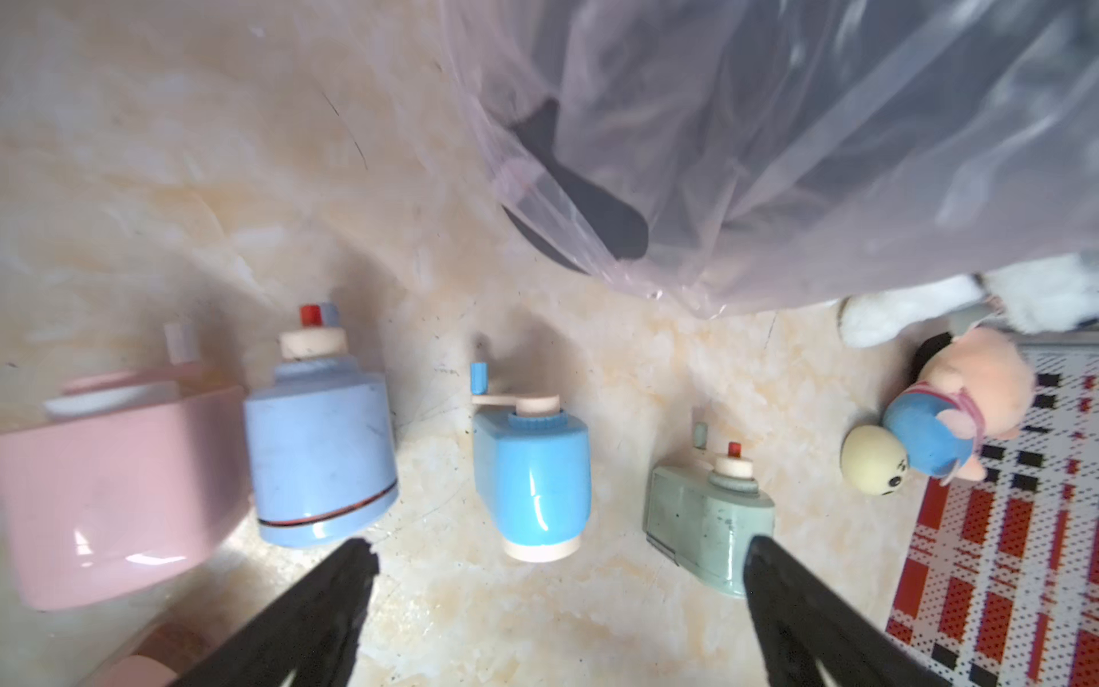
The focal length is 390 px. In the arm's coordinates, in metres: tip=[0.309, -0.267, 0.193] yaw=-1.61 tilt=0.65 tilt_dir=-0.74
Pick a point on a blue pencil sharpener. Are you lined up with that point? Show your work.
Blue pencil sharpener: at (532, 451)
Spot straight below the gripper: (437, 423)
Gap right in the image ≈ 0.035 m
Gap up in the image ≈ -0.003 m
Image right, in the arm's axes = (cos(yaw), sin(yaw)) = (cos(-1.61), sin(-1.61)) = (-0.039, -0.999)
Image up, in the arm's axes = (-sin(yaw), cos(yaw)) = (0.999, -0.039)
Move = gap right * image right + gap up * image up = 0.035 * (-0.039, -0.999) + (-0.003) * (0.999, -0.039) = (-0.004, -0.035) m
New position = tip + move = (0.309, -0.267) + (-0.004, -0.035) = (0.305, -0.302) m
Distance to move = sqrt((-0.004)^2 + (-0.035)^2) = 0.035 m
Lined up (within 0.02 m)? 0.035 >= 0.02, so no
